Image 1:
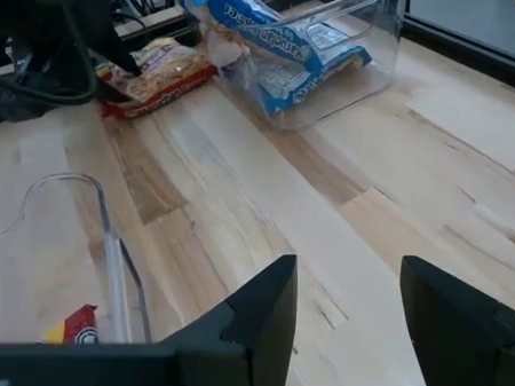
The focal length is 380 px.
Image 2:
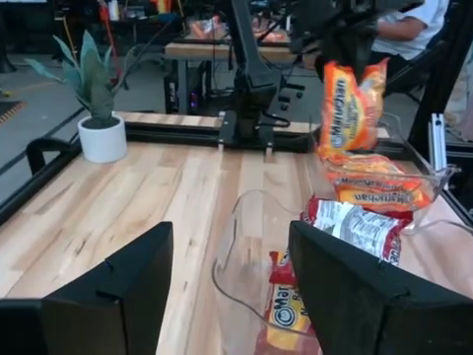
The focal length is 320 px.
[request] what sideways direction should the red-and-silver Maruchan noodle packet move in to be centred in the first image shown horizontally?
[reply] Right
